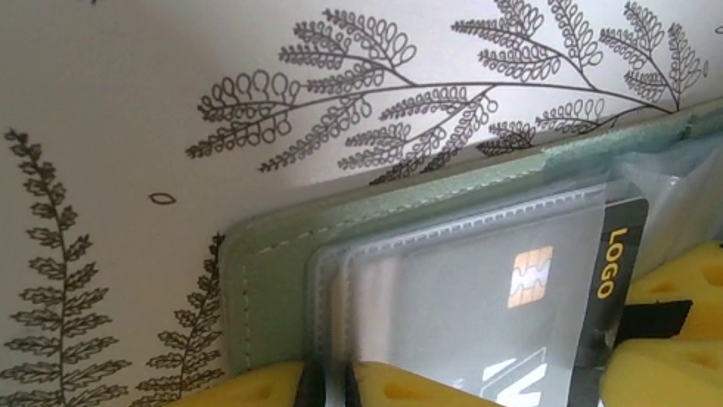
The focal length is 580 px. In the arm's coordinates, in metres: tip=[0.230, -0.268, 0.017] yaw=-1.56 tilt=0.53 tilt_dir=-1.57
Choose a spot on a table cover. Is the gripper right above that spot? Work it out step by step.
Table cover: pixel (61, 43)
Where the gripper would land: (327, 386)
Offset right in the image ≈ -0.028 m
Offset up in the image ≈ 0.058 m
Image right, in the arm's axes = (cos(yaw), sin(yaw)) = (cos(-1.56), sin(-1.56)) = (0.011, -1.000)
Image up, in the arm's axes = (-sin(yaw), cos(yaw)) = (1.000, 0.011)
Move = offset right · image right + offset up · image up = -0.028 · (0.011, -1.000) + 0.058 · (1.000, 0.011) = (0.058, 0.029) m
Goal = tip + move = (0.230, -0.268) + (0.058, 0.029) = (0.288, -0.239) m
Distance to move = √(0.058² + 0.029²) = 0.065 m
Lined up (within 0.02 m)? 0.065 ≥ 0.02, so no
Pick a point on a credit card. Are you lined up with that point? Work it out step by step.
Credit card: pixel (533, 272)
Where the gripper would land: (327, 386)
Offset right in the image ≈ 0.039 m
Offset up in the image ≈ 0.011 m
Image right, in the arm's axes = (cos(yaw), sin(yaw)) = (cos(-1.56), sin(-1.56)) = (0.011, -1.000)
Image up, in the arm's axes = (-sin(yaw), cos(yaw)) = (1.000, 0.011)
Move = offset right · image right + offset up · image up = 0.039 · (0.011, -1.000) + 0.011 · (1.000, 0.011) = (0.011, -0.039) m
Goal = tip + move = (0.230, -0.268) + (0.011, -0.039) = (0.241, -0.307) m
Distance to move = √(0.011² + (-0.039)²) = 0.041 m
Lined up (within 0.02 m)? 0.041 ≥ 0.02, so no
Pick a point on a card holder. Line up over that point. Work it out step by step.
Card holder: pixel (282, 257)
Where the gripper would land: (327, 386)
Offset right in the image ≈ -0.006 m
Offset up in the image ≈ 0.026 m
Image right, in the arm's axes = (cos(yaw), sin(yaw)) = (cos(-1.56), sin(-1.56)) = (0.011, -1.000)
Image up, in the arm's axes = (-sin(yaw), cos(yaw)) = (1.000, 0.011)
Move = offset right · image right + offset up · image up = -0.006 · (0.011, -1.000) + 0.026 · (1.000, 0.011) = (0.026, 0.006) m
Goal = tip + move = (0.230, -0.268) + (0.026, 0.006) = (0.256, -0.262) m
Distance to move = √(0.026² + 0.006²) = 0.027 m
Lined up before moving (within 0.02 m)? 0.027 ≥ 0.02, so no
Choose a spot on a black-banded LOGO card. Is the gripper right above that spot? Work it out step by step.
Black-banded LOGO card: pixel (616, 264)
Where the gripper would land: (327, 386)
Offset right in the image ≈ 0.058 m
Offset up in the image ≈ 0.008 m
Image right, in the arm's axes = (cos(yaw), sin(yaw)) = (cos(-1.56), sin(-1.56)) = (0.011, -1.000)
Image up, in the arm's axes = (-sin(yaw), cos(yaw)) = (1.000, 0.011)
Move = offset right · image right + offset up · image up = 0.058 · (0.011, -1.000) + 0.008 · (1.000, 0.011) = (0.009, -0.058) m
Goal = tip + move = (0.230, -0.268) + (0.009, -0.058) = (0.239, -0.326) m
Distance to move = √(0.009² + (-0.058)²) = 0.059 m
Lined up (within 0.02 m)? 0.059 ≥ 0.02, so no
